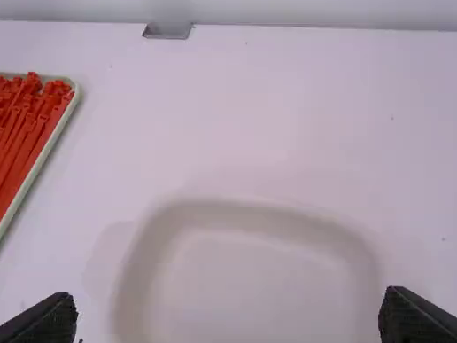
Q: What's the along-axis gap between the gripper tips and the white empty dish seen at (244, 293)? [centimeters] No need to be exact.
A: Around 14 centimeters.
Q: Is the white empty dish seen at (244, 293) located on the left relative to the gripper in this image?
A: Nope.
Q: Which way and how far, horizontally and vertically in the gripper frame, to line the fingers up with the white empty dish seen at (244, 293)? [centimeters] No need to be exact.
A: 1 centimeter to the right and 12 centimeters down.
